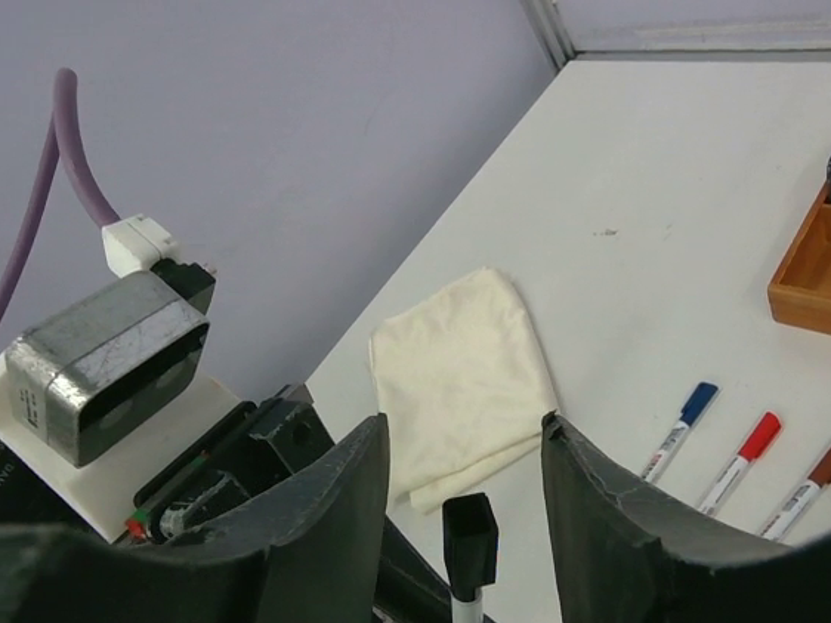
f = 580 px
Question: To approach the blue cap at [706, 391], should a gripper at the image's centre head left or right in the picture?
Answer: Right.

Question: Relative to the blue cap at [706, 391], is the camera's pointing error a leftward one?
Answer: Yes.

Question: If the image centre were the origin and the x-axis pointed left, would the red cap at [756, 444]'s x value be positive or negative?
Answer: Negative.

